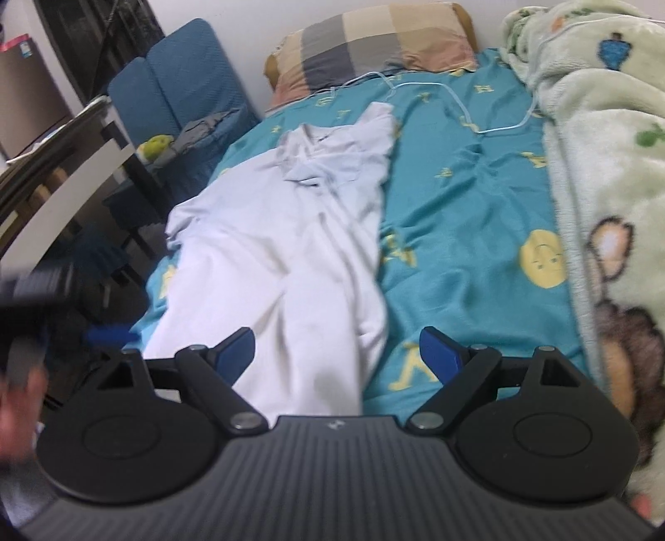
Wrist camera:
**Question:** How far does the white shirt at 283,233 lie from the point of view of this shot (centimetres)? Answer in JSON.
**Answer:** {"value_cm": 39.3}

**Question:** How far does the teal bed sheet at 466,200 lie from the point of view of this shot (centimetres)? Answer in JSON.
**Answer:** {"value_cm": 35.7}

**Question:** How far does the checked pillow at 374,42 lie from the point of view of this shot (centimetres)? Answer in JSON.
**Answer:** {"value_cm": 83.2}

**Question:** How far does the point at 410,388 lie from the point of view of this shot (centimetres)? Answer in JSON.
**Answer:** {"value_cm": 21.5}

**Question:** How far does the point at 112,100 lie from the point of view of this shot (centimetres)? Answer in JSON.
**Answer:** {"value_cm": 115.9}

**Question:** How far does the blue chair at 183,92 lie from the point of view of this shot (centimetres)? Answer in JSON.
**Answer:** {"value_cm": 117.7}

